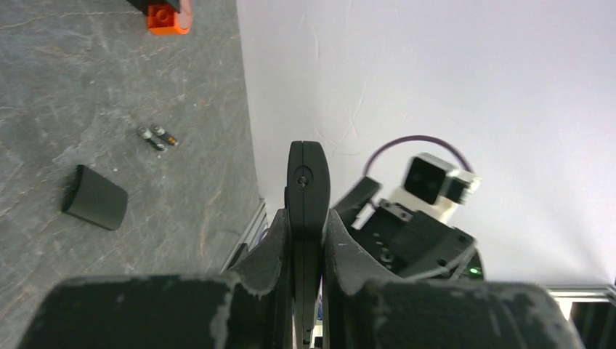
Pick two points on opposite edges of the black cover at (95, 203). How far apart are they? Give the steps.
True size ≈ 3.7 cm
Edge pixels: (89, 221), (105, 178)
Apparent size = √((105 − 89)² + (221 − 178)²) = 46 px
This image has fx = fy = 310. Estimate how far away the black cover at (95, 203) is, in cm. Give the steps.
Distance = focal length × true size ÷ apparent size = 310 × 3.7 ÷ 46 = 24.9 cm
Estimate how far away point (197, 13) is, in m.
0.462
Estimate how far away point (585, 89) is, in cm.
69.4
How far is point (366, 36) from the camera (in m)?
0.692
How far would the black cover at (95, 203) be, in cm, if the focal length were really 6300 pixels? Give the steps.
Distance = focal length × true size ÷ apparent size = 6300 × 3.7 ÷ 46 = 506.7 cm
